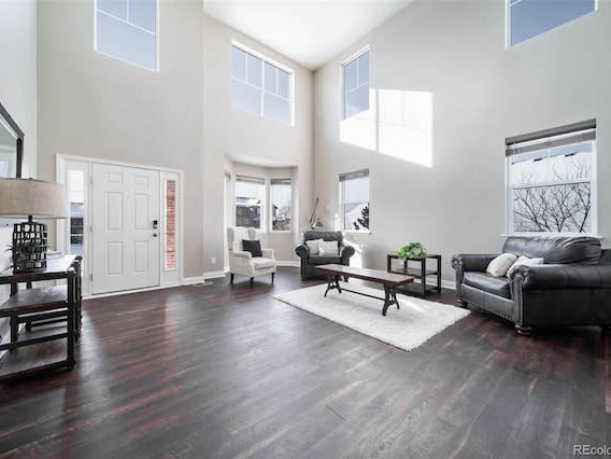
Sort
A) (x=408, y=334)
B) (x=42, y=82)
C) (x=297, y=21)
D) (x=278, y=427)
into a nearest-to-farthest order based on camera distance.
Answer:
1. (x=278, y=427)
2. (x=408, y=334)
3. (x=42, y=82)
4. (x=297, y=21)

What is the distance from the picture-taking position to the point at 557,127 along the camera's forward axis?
3.59 metres

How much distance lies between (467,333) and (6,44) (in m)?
4.82

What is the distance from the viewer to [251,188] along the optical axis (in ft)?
22.7

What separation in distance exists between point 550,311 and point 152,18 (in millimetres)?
6527

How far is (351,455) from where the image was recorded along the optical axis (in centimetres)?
125

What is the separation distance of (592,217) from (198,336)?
4.55 m

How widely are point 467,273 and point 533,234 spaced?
3.86ft

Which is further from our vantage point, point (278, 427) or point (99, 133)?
point (99, 133)

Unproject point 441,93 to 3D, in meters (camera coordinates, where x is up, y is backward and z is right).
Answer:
(2.25, -4.72, 2.24)

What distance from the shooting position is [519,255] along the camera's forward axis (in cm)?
339

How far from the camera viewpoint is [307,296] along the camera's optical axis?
154 inches

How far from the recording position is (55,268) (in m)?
2.11

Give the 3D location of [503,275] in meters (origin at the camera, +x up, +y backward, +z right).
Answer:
(-0.52, -3.27, 2.25)

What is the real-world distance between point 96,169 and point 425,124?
17.0 ft

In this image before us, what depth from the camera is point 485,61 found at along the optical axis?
4.25m

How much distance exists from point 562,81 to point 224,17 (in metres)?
5.52

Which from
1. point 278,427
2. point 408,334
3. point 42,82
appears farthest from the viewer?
point 42,82

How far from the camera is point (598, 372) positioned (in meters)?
2.00

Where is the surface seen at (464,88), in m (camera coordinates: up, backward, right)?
(2.19, -4.47, 2.47)

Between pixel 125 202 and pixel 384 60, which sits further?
pixel 384 60

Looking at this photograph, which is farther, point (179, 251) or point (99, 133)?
point (179, 251)

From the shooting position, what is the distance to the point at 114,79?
4070 mm
